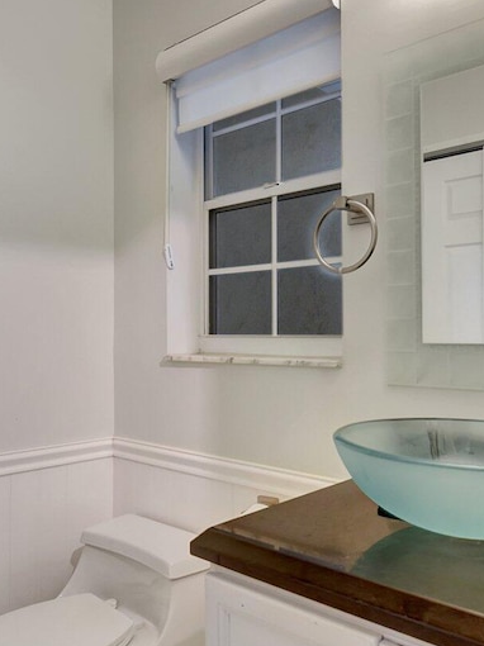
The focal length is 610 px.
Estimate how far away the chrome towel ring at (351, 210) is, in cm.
144.6
